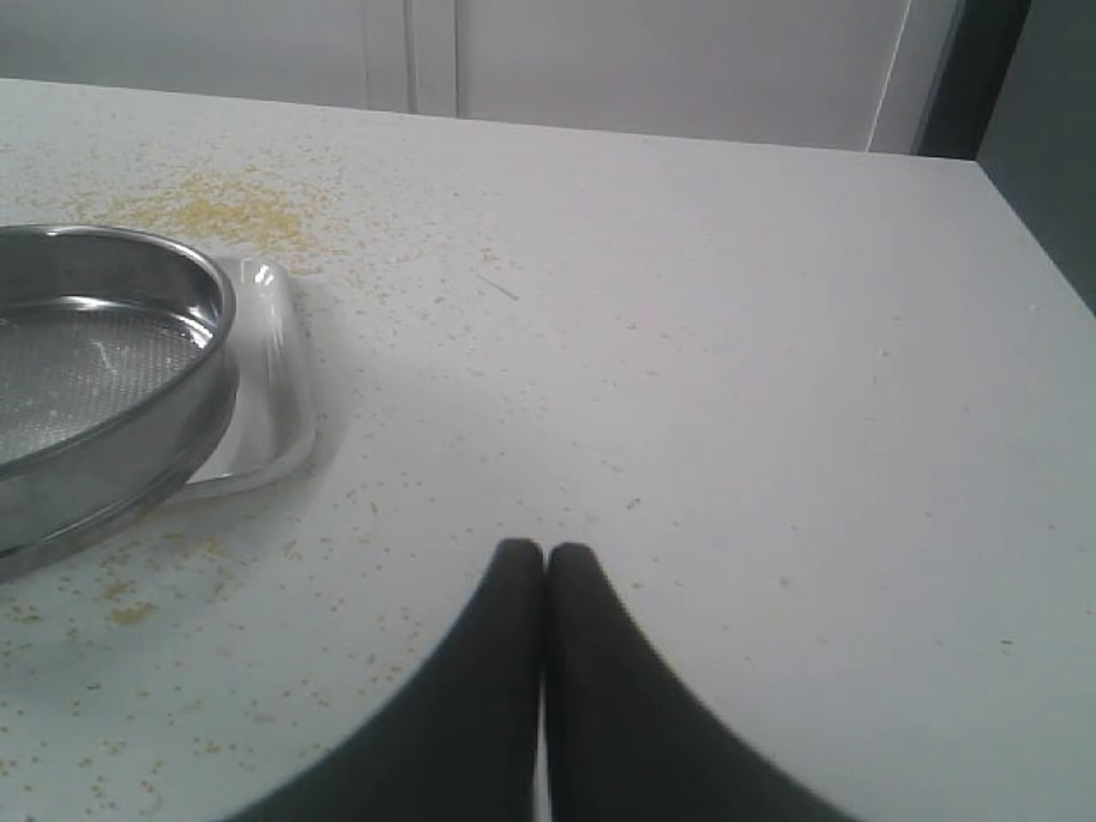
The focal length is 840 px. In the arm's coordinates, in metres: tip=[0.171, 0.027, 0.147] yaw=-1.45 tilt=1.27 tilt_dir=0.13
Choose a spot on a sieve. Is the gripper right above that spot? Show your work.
Sieve: at (120, 257)
Where the gripper would land: below the picture
Gap right in the picture ≈ -0.200 m
Gap up in the picture ≈ 0.276 m
Picture right, in the arm's axes = (cos(yaw), sin(yaw)) = (cos(-1.45), sin(-1.45)) = (0.121, -0.993)
Picture up, in the arm's axes = (-sin(yaw), cos(yaw)) = (0.993, 0.121)
Move = gap right * picture right + gap up * picture up = -0.200 * (0.121, -0.993) + 0.276 * (0.993, 0.121) = (0.250, 0.232) m
Goal = tip + move = (0.171, 0.027) + (0.250, 0.232) = (0.421, 0.259) m
Length of the move = sqrt(0.250^2 + 0.232^2) = 0.341 m
Lined up (within 0.02 m)? 0.341 >= 0.02, so no
